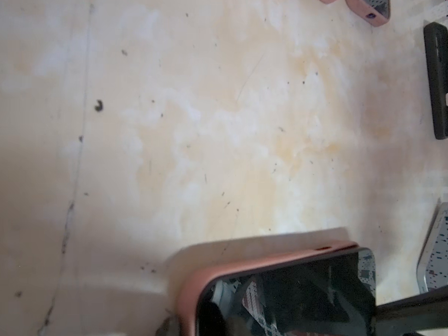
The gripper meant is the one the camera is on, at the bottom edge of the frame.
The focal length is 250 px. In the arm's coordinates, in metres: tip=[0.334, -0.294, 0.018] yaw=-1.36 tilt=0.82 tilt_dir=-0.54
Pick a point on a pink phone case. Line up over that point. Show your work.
Pink phone case: at (189, 297)
Spot straight below the gripper: (201, 334)
Offset right in the picture ≈ -0.003 m
Offset up in the picture ≈ 0.013 m
Picture right, in the arm's axes = (cos(yaw), sin(yaw)) = (cos(-1.36), sin(-1.36)) = (0.209, -0.978)
Picture up, in the arm's axes = (-sin(yaw), cos(yaw)) = (0.978, 0.209)
Move = offset right * picture right + offset up * picture up = -0.003 * (0.209, -0.978) + 0.013 * (0.978, 0.209) = (0.012, 0.006) m
New position = tip + move = (0.334, -0.294) + (0.012, 0.006) = (0.346, -0.288) m
Length of the move = sqrt(0.012^2 + 0.006^2) = 0.013 m
Lined up already (within 0.02 m)? 0.013 < 0.02, so yes
